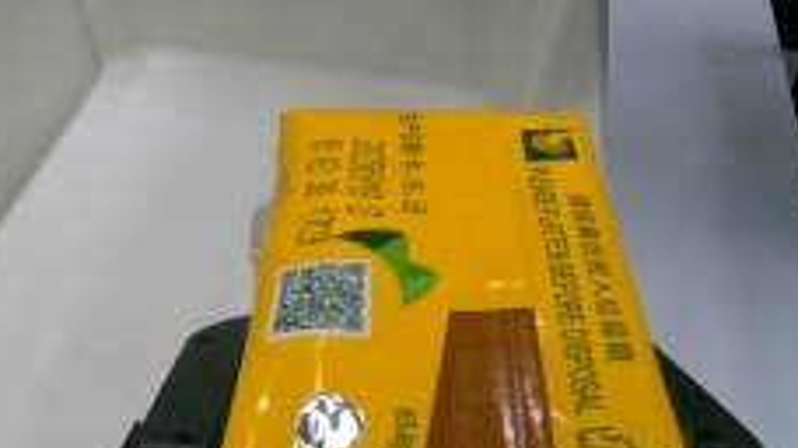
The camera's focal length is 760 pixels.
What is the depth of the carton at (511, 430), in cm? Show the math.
Actual span ≈ 4.1 cm
Edges: (225, 430), (677, 430)
Span in the image = 677 - 225 = 452 px
Depth = focal length · actual span / span in the image = 760 · 4.1 / 452 = 6.9 cm
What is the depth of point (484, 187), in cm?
8.9
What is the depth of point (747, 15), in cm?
32.8
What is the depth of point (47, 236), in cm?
25.0
